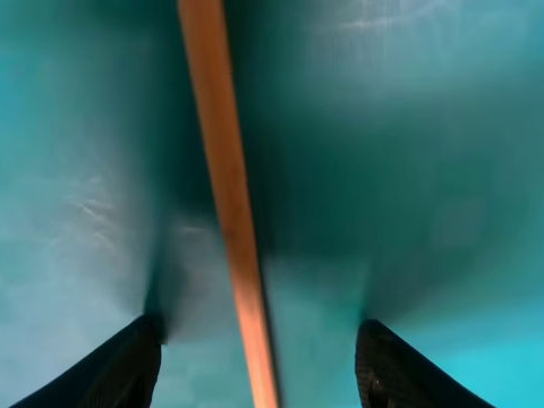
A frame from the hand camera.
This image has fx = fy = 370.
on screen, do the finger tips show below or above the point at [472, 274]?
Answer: below
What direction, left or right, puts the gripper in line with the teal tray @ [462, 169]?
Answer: right
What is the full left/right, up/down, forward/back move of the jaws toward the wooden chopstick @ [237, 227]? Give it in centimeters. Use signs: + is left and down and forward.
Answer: (0.4, -3.1, 0.2)
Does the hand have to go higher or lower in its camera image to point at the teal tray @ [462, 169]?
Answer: up
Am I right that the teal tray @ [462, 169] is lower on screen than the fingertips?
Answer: no
